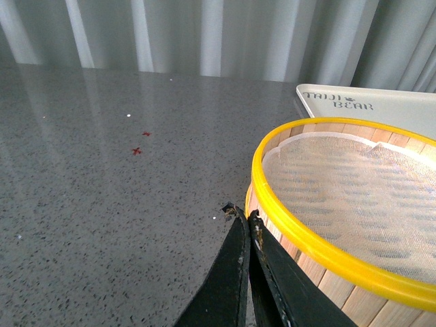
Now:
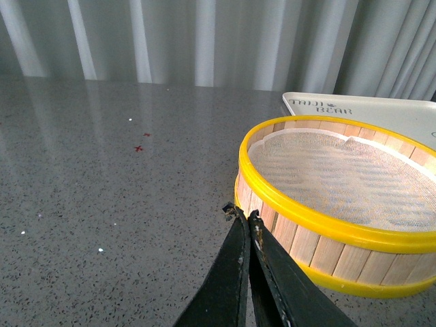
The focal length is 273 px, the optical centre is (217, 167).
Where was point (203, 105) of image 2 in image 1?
[209, 98]
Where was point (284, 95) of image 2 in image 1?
[298, 87]
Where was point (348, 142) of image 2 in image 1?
[376, 149]
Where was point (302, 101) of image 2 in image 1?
[317, 95]
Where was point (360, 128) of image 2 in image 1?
[391, 133]
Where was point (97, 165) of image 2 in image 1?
[89, 172]
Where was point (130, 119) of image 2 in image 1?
[128, 115]
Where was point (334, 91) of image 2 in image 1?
[352, 82]
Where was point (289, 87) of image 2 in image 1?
[302, 77]
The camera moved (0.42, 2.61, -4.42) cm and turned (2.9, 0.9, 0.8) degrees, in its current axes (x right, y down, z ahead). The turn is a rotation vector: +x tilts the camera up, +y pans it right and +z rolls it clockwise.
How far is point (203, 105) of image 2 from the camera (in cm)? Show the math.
Match in image 1: (209, 98)
Lens distortion: small
Corrected for the turn = (209, 98) rotated by (-2.9, -0.9, -0.8) degrees = (204, 113)
Disparity in y = 113 - 105 = 8 px, too small to triangulate
Depth by eye ≈ 58.5 cm
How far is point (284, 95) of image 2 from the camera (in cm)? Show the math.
Match in image 1: (298, 87)
Lens distortion: small
Corrected for the turn = (298, 87) rotated by (-2.9, -0.9, -0.8) degrees = (291, 101)
Disparity in x = 291 - 284 = 7 px, too small to triangulate
Depth by eye ≈ 65.1 cm
